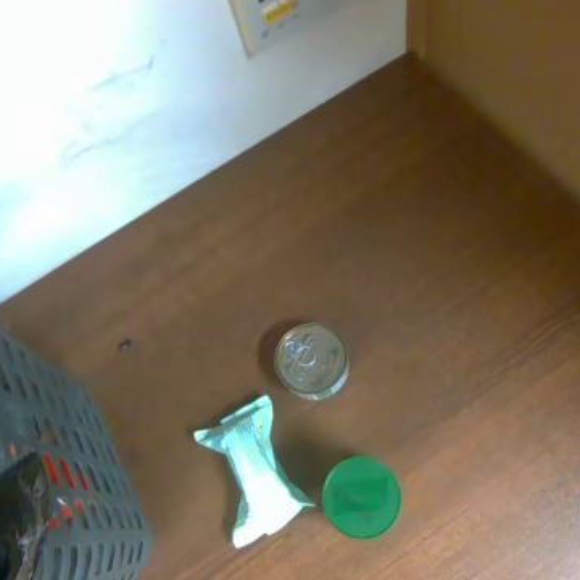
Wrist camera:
<question>how far should the hand go to the side and up or down to be in front of the green-lidded jar located at [363, 488]
(in inches)</question>
<answer>Right by 1.3 inches, down by 10.3 inches</answer>
<question>Horizontally speaking, is the can located at [313, 364] right of the tool tip? Answer yes or no.</question>
<answer>No</answer>
<question>Given the gripper's current pointing direction, how far ahead of the fingertips is the green-lidded jar located at [363, 488], in inches?</question>
<answer>10.0 inches</answer>
<question>The can located at [313, 364]: how far in front of the fingers, along the direction the hand points, in inches?</question>
<answer>15.1 inches</answer>
